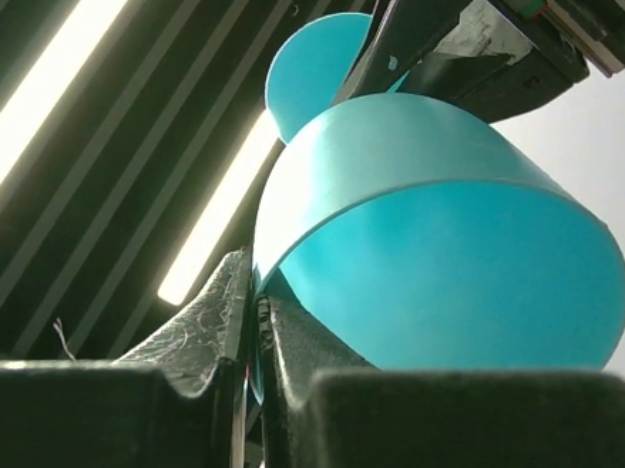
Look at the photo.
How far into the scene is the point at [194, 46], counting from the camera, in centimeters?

196.6 cm

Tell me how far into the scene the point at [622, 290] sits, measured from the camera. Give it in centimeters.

12.9 cm

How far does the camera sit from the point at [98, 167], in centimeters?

180.5 cm

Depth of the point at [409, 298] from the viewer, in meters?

0.170 m

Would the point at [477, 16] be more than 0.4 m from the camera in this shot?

Nope

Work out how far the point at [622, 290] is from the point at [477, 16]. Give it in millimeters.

120 mm

